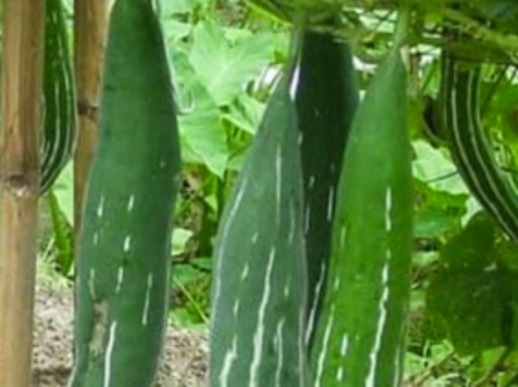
I'd like the distance from the camera to the striped gourd near [324, 143]. Answer in cm.
240
